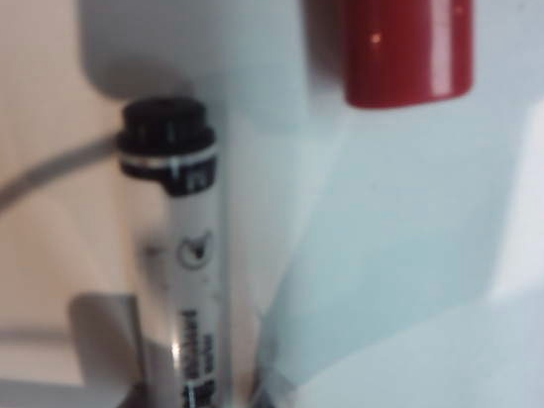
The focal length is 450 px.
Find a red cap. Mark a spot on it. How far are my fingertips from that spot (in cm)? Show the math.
Where the fingertips would meet: pixel (201, 384), depth: about 9.6 cm
Red cap: pixel (405, 39), depth: about 5.3 cm
Forward = object depth - fingertip depth = 5.3 - 9.6 = -4.3 cm
Right of the fingertips: about 2.8 cm
Down from the fingertips: about -5.7 cm
Total distance = sqrt(forward^2 + right^2 + down^2) = sqrt((-4.3)^2 + 2.8^2 + (-5.7)^2) = 7.7 cm
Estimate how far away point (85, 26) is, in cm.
7.1
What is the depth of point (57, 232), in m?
0.089
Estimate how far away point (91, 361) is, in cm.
10.3
